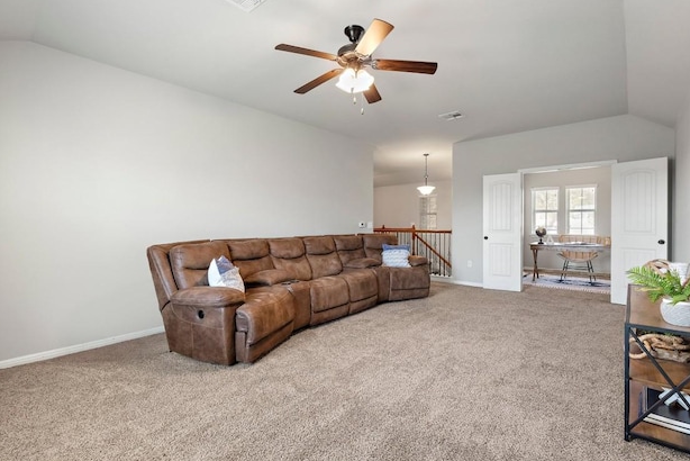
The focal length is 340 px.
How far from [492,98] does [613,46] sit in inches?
52.6

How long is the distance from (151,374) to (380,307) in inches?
108

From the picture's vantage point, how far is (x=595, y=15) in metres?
2.41

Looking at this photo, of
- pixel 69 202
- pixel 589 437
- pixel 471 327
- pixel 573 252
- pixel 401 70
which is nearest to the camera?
pixel 589 437

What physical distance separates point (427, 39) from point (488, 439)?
2859 mm

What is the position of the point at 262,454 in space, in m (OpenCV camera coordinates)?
(-0.40, 1.08, 1.64)

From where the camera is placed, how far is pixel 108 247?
10.8ft

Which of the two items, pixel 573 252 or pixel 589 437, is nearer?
pixel 589 437

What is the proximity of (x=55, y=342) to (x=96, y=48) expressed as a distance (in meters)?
2.59

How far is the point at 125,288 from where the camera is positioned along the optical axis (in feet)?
11.2

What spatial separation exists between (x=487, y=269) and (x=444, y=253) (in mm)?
2055

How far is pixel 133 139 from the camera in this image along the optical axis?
11.3ft

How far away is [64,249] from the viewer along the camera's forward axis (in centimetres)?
303

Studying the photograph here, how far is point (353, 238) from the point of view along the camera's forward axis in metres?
5.26

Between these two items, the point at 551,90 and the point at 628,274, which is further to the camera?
the point at 551,90

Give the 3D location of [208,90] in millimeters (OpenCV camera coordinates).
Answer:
(-1573, -1615, 3903)

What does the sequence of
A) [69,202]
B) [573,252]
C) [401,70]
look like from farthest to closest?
[573,252], [69,202], [401,70]

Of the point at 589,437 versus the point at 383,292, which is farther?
the point at 383,292

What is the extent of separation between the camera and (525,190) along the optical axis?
28.4 feet

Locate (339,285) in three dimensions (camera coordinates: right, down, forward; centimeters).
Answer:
(-6, 64, 396)

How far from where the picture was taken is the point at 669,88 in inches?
128

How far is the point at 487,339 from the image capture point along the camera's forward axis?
324cm

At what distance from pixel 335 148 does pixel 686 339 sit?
191 inches
